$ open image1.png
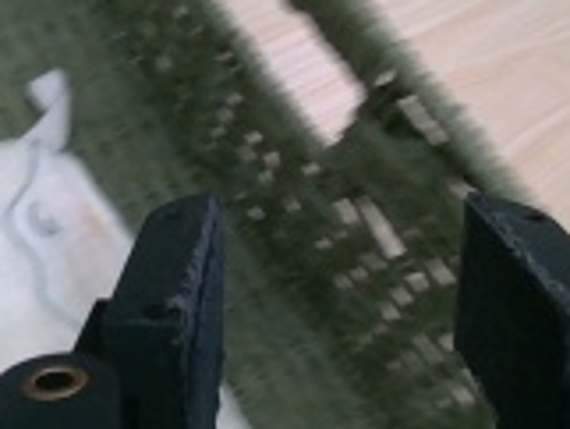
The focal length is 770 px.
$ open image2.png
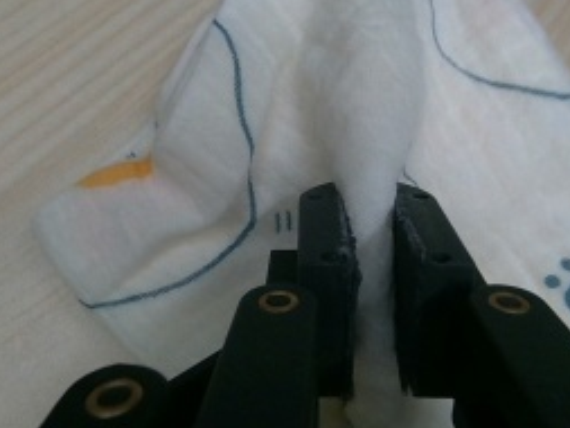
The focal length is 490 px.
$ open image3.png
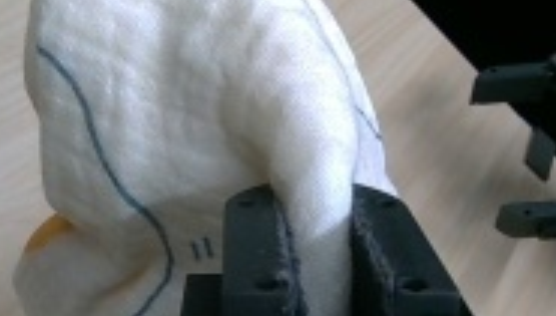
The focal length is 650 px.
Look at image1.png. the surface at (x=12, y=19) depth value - 26.9 centimetres
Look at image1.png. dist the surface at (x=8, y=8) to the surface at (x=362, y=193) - 15.6 centimetres
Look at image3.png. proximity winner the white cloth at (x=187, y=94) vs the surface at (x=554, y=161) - the white cloth at (x=187, y=94)
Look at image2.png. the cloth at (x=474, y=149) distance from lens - 10.7 centimetres
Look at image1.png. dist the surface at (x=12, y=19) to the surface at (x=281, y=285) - 13.3 centimetres
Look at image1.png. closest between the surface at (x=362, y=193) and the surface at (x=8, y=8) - the surface at (x=362, y=193)
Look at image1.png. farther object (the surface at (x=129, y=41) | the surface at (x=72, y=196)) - the surface at (x=129, y=41)
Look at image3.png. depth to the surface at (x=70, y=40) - 10.7 centimetres
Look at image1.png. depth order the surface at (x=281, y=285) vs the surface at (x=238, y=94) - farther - the surface at (x=281, y=285)
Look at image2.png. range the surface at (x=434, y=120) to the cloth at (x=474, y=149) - 1.1 centimetres
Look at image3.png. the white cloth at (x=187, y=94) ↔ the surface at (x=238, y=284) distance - 4.2 centimetres
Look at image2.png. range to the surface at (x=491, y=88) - 11.2 centimetres
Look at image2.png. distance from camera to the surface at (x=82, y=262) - 9.9 centimetres
